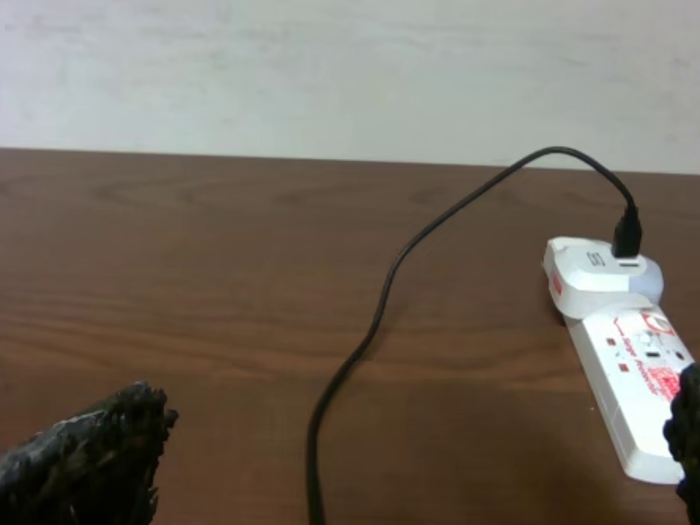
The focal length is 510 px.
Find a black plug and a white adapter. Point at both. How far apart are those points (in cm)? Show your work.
Black plug: at (626, 240), depth ~ 33.6 cm
White adapter: at (606, 289), depth ~ 32.9 cm
Gap across the image ~ 3.6 cm
Depth gap = 33.6 - 32.9 = 0.7 cm
Distance = sqrt(gap across the image**2 + depth gap**2) = sqrt(3.6**2 + 0.7**2) = 3.7 cm
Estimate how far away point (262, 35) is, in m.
0.552
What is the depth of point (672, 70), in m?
0.563
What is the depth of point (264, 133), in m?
0.608
